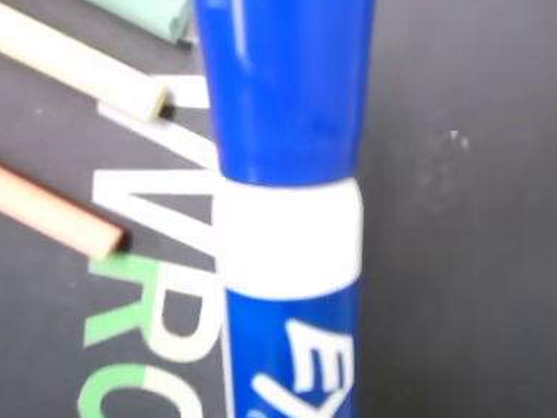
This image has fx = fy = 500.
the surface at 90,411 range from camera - 16.1 centimetres
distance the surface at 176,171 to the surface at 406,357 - 8.4 centimetres
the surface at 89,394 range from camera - 15.9 centimetres
